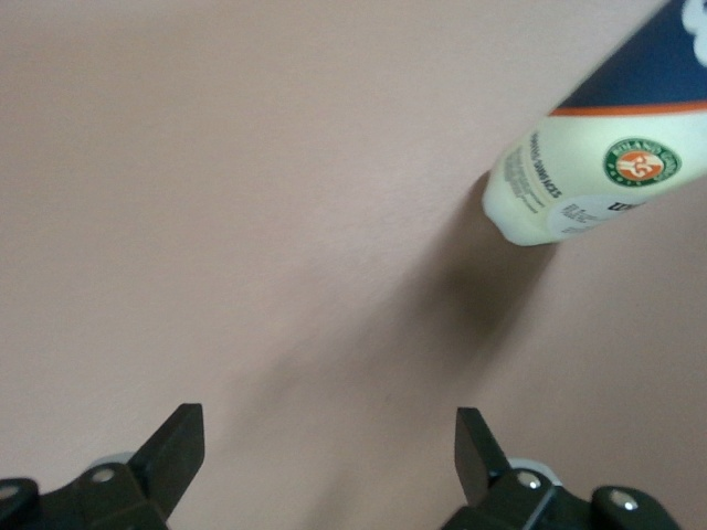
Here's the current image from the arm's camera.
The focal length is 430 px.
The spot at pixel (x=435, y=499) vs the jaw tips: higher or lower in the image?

lower

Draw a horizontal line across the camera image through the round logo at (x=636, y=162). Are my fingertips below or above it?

below

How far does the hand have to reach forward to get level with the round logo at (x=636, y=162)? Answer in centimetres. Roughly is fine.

3 cm

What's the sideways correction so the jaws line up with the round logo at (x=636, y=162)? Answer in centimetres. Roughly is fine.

13 cm right

